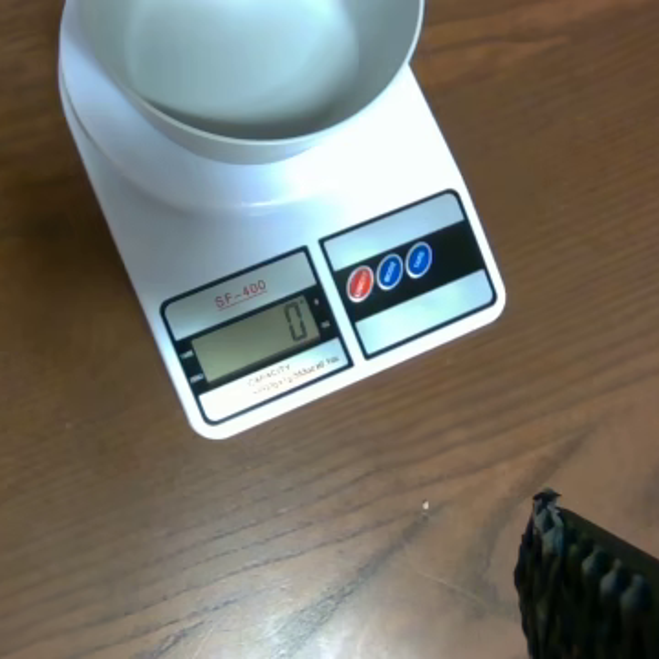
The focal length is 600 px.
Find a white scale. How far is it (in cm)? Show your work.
Pixel: (308, 262)
Opposite edges: (113, 234), (427, 107)
Size in the image = sqrt((427 - 113)^2 + (234 - 107)^2) = 339 px
Actual size ≈ 14.9 cm
Depth = focal length * actual size / size in the image = 600 * 14.9 / 339 = 26.4 cm
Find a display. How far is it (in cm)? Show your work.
Pixel: (280, 328)
Opposite edges: (200, 361), (311, 317)
Size in the image = sqrt((311 - 200)^2 + (361 - 317)^2) = 119 px
Actual size ≈ 5.0 cm
Depth = focal length * actual size / size in the image = 600 * 5.0 / 119 = 25.2 cm
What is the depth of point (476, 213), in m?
0.284
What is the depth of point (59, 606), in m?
0.243
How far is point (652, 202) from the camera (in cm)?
29.5
